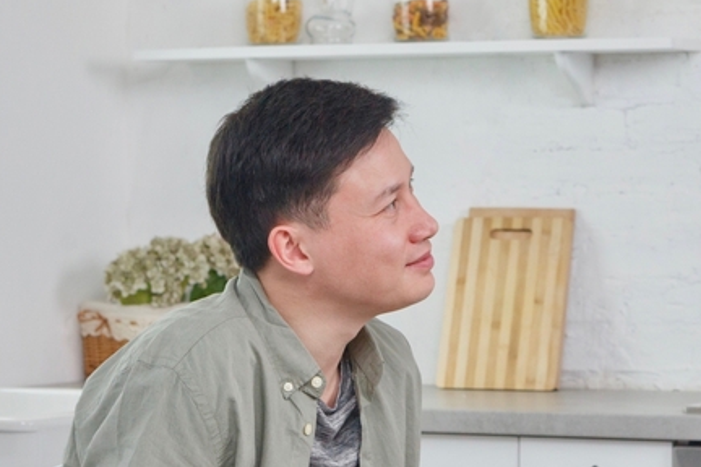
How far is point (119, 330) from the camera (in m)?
4.098
